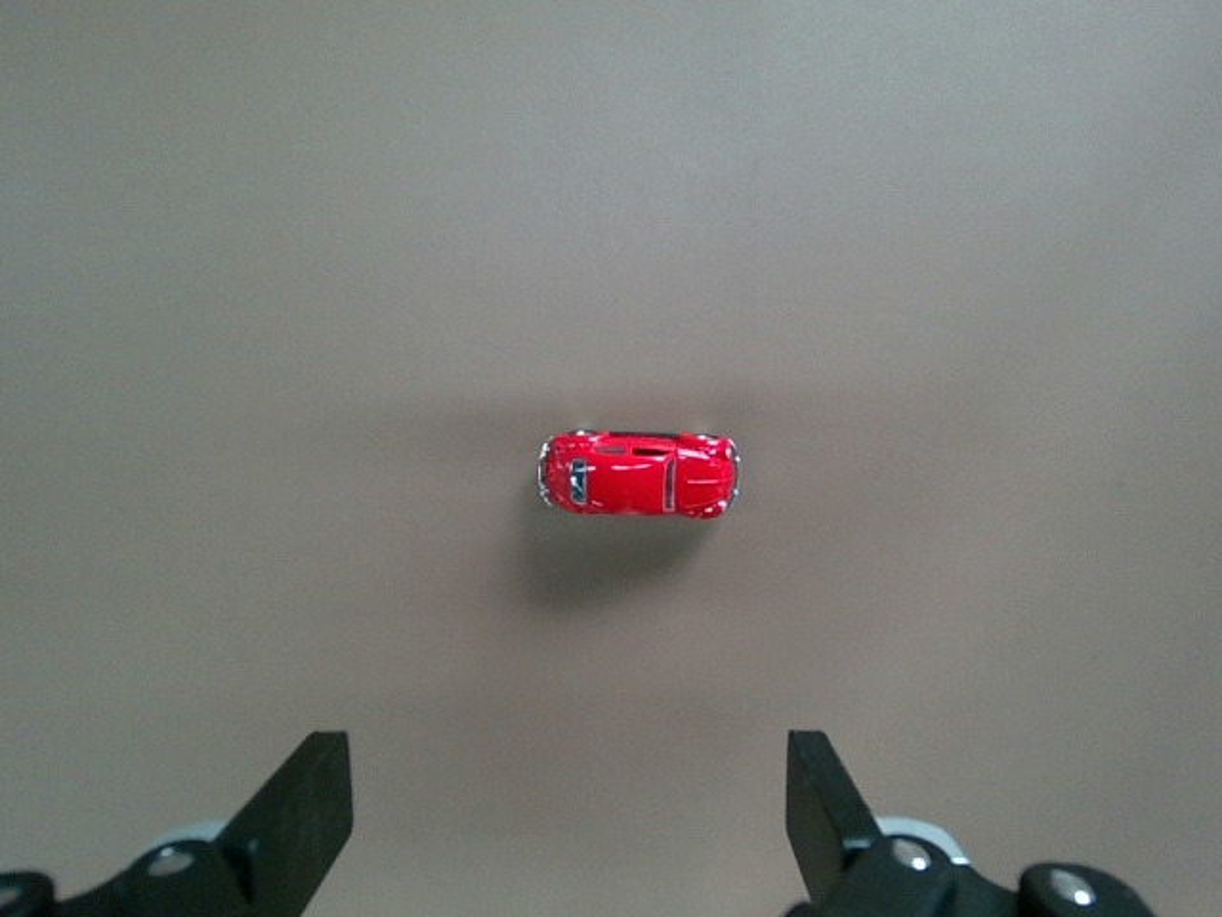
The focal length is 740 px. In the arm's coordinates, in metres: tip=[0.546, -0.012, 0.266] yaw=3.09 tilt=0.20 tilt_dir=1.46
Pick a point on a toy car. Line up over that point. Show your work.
Toy car: at (608, 472)
Where the gripper would land: (601, 458)
Offset right in the picture: about 0.003 m
Offset up in the picture: about -0.007 m
Picture right, in the arm's axes = (cos(yaw), sin(yaw)) = (cos(3.09), sin(3.09)) = (-0.999, 0.052)
Picture up, in the arm's axes = (-sin(yaw), cos(yaw)) = (-0.052, -0.999)
Move = offset right * picture right + offset up * picture up = 0.003 * (-0.999, 0.052) + (-0.007) * (-0.052, -0.999) = (-0.003, 0.007) m
Goal = tip + move = (0.546, -0.012) + (-0.003, 0.007) = (0.543, -0.005) m
Distance to move = sqrt((-0.003)^2 + 0.007^2) = 0.008 m
Lined up already (within 0.02 m)? 0.008 < 0.02, so yes
